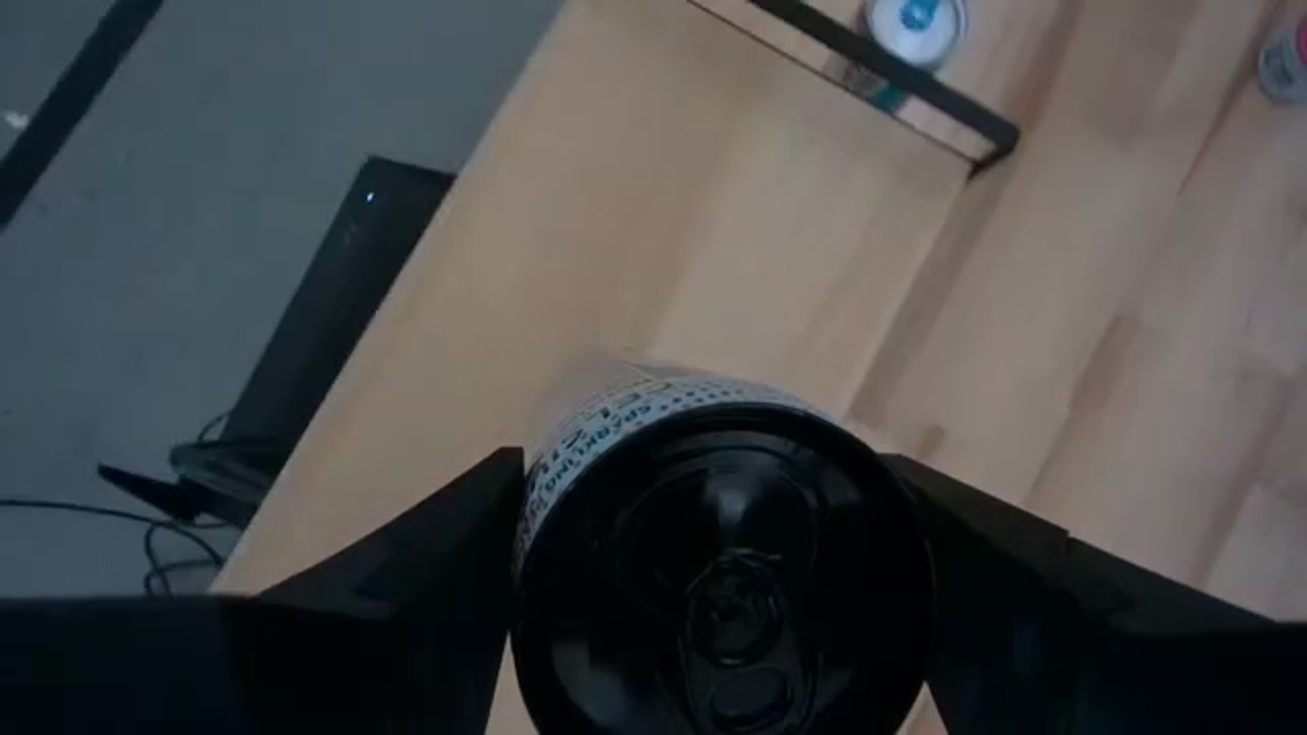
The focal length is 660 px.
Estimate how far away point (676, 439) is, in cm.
8.2
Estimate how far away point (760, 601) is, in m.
0.08
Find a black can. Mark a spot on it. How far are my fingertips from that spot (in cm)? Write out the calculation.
Where the fingertips would meet: pixel (719, 490), depth ≈ 11.0 cm
Black can: pixel (723, 558), depth ≈ 8.2 cm
Forward = object depth - fingertip depth = 8.2 - 11.0 = -2.8 cm
Right of the fingertips ≈ -0.2 cm
Down from the fingertips ≈ 0.4 cm
Distance = √(forward² + right² + down²) = √((-2.8)² + (-0.2)² + 0.4²) = 2.8 cm
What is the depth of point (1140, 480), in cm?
44.9
